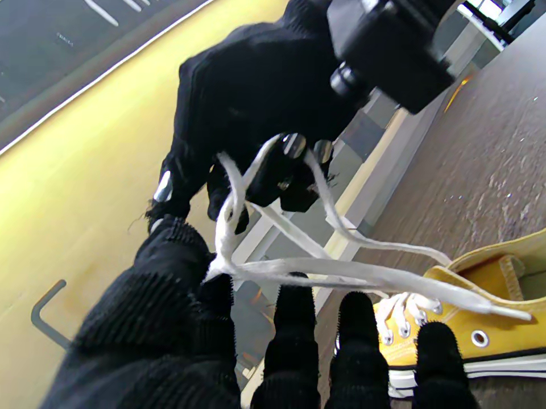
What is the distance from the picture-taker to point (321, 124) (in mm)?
161

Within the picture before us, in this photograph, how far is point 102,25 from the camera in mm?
568

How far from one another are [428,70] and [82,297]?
0.512 m

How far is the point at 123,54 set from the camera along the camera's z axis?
1.853 feet

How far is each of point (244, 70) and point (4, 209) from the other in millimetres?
499

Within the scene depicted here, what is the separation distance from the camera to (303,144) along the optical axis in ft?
0.520

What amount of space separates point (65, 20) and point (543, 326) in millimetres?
727

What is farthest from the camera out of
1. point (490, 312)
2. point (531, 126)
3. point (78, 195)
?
point (78, 195)

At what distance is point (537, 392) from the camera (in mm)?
143

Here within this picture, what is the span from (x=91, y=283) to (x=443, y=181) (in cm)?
53.5

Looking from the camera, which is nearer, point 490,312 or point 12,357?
point 490,312

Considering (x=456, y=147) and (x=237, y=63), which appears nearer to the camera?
(x=237, y=63)

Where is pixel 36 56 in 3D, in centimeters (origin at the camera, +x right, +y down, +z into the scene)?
(-38.1, -23.8, 52.9)

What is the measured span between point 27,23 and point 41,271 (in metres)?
0.411

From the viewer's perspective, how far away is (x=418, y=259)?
0.344m

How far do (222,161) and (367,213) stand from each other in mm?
492

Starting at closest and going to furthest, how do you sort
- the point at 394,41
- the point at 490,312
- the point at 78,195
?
the point at 394,41, the point at 490,312, the point at 78,195

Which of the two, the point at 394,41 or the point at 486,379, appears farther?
the point at 486,379

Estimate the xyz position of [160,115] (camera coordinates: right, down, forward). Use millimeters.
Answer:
(-192, -152, 550)

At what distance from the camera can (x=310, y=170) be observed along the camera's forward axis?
173 mm

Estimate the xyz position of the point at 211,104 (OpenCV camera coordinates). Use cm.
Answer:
(-2.6, -4.1, 13.4)

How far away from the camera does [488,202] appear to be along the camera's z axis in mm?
310

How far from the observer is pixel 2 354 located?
0.412m
